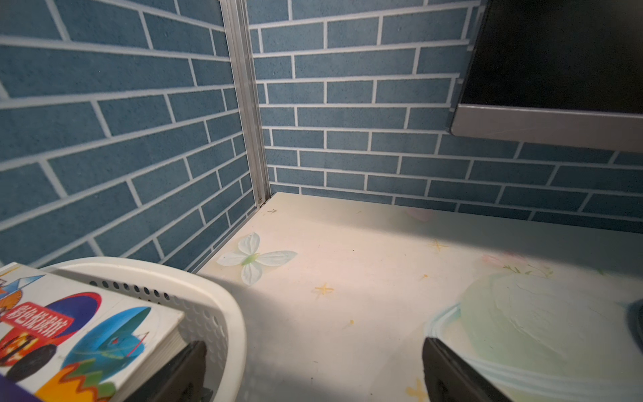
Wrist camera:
- Tell me how far into the scene the spot at (272, 198) sits, measured from the camera. [mm] Return JSON.
- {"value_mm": 504}
- Estimate how far from the lens the spot at (199, 178) is. [mm] Return JSON.
- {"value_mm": 389}
- Give me the range from the camera to the spot at (366, 183). [mm] Return JSON.
- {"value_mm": 487}
